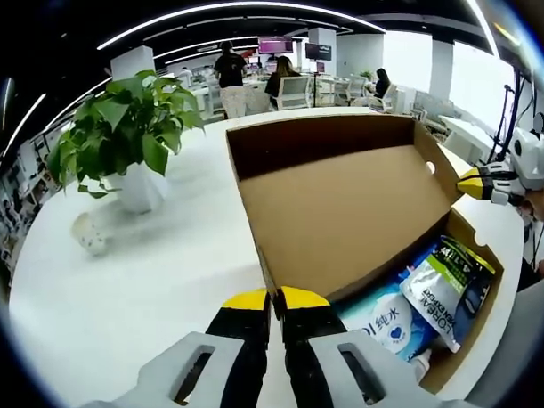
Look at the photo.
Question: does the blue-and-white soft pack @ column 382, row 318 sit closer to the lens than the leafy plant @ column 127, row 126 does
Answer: Yep

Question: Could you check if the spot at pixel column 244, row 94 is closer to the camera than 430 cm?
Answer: Yep

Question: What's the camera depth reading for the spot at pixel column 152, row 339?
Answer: Approximately 17.0 cm

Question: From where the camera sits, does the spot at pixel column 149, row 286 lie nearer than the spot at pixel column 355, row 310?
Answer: Nope

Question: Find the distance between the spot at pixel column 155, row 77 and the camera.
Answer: Approximately 26.2 cm

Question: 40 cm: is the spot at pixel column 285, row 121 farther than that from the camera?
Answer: Nope

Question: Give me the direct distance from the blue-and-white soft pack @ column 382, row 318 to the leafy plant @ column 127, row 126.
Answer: Approximately 44.3 cm

